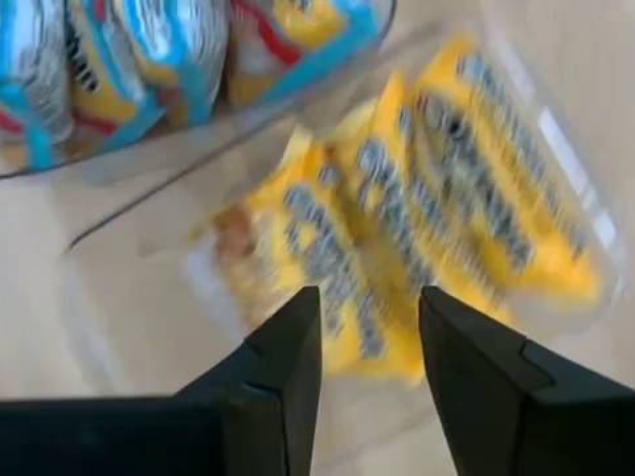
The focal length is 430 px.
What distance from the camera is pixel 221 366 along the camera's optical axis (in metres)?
0.067

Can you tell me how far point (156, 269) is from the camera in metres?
0.311

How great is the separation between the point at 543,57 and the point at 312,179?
191 millimetres

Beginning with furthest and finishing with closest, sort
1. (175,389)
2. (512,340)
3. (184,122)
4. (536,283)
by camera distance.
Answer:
1. (175,389)
2. (184,122)
3. (536,283)
4. (512,340)

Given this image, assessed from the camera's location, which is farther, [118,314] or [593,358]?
[118,314]

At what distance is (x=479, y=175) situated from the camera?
0.184 m

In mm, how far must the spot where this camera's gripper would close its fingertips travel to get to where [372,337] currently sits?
102

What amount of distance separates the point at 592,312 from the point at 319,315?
0.266 m

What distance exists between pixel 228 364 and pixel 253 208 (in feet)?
0.551

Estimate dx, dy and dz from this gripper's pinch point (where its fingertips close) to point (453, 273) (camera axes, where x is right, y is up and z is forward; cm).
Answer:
(4.7, 0.3, 8.4)

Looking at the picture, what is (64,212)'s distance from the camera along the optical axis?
31.7 cm

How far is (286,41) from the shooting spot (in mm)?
238

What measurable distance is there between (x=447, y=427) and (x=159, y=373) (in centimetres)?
27.1

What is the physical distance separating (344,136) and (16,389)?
305mm

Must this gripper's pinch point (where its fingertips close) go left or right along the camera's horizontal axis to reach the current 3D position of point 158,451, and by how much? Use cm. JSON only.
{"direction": "left", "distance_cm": 2.8}

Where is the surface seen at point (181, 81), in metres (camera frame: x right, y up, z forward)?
(-0.068, 0.079, 0.220)

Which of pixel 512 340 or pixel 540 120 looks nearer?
pixel 512 340

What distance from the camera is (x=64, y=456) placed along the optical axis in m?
0.037

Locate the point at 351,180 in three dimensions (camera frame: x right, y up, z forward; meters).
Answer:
(0.016, 0.027, 0.206)

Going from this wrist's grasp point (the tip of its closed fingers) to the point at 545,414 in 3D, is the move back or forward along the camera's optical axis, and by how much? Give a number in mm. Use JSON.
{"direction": "back", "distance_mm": 54}

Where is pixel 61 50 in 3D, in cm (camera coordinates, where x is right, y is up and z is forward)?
(-12.7, 9.3, 21.8)

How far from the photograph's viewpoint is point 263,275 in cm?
22.3

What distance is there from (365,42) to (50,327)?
0.291 m

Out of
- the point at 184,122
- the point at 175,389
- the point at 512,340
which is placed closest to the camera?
the point at 512,340

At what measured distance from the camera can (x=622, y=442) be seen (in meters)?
0.043

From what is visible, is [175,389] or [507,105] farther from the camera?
[175,389]

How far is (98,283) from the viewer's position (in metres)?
0.315
